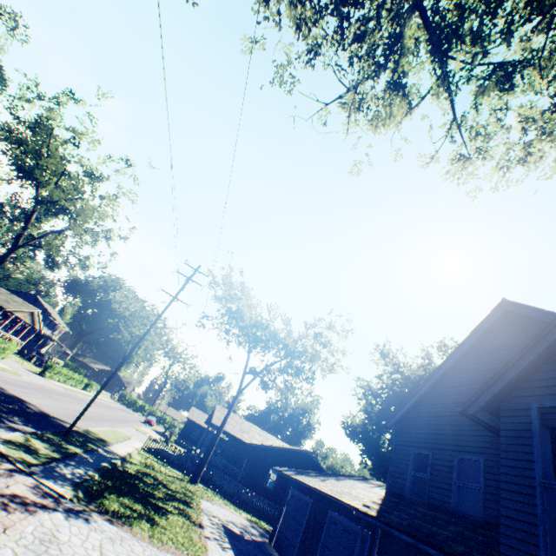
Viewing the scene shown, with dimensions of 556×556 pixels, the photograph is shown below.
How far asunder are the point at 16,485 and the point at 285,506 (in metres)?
15.3

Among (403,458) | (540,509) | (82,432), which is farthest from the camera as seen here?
(82,432)

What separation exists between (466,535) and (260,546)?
1241cm

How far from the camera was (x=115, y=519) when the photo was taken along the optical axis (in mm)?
8633

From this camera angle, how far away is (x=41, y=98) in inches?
930

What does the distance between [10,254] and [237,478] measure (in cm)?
3060

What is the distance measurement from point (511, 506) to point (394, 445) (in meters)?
5.92

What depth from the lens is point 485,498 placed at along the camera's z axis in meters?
7.65

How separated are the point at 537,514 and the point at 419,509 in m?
4.20

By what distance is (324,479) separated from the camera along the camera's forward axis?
15.8 meters

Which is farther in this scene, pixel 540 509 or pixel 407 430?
pixel 407 430

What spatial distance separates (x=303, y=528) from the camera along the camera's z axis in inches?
566

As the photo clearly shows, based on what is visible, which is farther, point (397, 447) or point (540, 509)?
point (397, 447)

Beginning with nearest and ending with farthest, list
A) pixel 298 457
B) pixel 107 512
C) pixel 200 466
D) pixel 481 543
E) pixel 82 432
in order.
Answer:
pixel 481 543 < pixel 107 512 < pixel 82 432 < pixel 200 466 < pixel 298 457

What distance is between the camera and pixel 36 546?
556 cm

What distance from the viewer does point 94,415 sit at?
2709cm

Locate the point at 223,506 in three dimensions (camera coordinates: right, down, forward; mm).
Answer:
(-3845, 16150, 19688)

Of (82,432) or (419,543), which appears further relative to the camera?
(82,432)

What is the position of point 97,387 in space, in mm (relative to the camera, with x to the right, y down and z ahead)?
(-35076, 21384, 54094)

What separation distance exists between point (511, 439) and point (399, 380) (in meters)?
38.5

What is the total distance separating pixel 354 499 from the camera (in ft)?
36.3

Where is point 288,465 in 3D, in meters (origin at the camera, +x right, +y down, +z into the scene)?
(1.15, 19.87, 29.50)

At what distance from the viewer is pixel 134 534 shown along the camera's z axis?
27.3 ft
